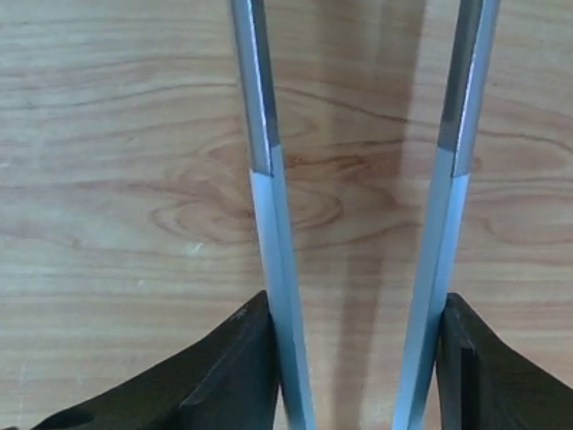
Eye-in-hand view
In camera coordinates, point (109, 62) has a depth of 14 cm.
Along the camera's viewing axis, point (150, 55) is 14 cm out.
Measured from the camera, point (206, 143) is 15 cm away.
